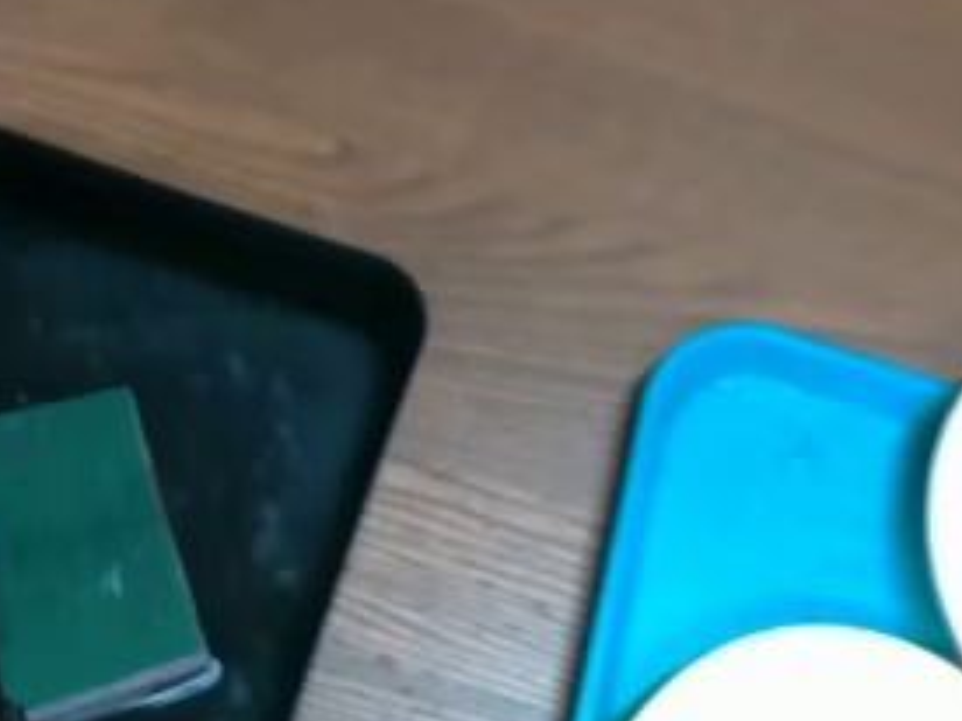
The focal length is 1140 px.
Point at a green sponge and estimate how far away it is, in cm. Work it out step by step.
Location: (85, 589)
Edge pixels: (40, 408), (118, 710)
Size in pixels = sqrt((118 - 40)^2 + (710 - 408)^2) = 312 px
True size ≈ 9.5 cm
Distance = focal length * true size / size in pixels = 1140 * 9.5 / 312 = 34.7 cm
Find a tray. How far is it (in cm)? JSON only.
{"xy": [785, 425], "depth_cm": 44.7}
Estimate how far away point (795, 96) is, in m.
0.523
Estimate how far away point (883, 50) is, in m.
0.550
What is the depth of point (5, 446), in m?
0.343
